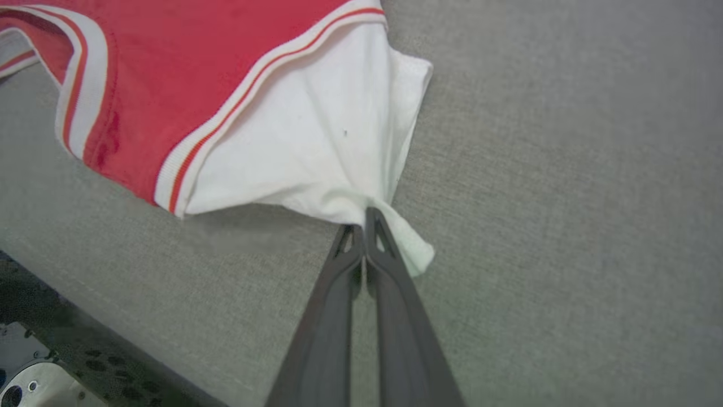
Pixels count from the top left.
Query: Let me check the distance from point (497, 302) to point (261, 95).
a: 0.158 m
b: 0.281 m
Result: a
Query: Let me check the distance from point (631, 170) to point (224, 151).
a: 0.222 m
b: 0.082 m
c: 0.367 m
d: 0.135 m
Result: a
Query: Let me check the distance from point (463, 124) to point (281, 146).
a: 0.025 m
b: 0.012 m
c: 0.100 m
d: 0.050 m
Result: c
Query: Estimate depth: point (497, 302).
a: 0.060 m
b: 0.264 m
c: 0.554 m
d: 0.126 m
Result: d
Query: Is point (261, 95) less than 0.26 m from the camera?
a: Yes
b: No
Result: a
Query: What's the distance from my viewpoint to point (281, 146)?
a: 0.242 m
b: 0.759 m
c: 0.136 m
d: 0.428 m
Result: c
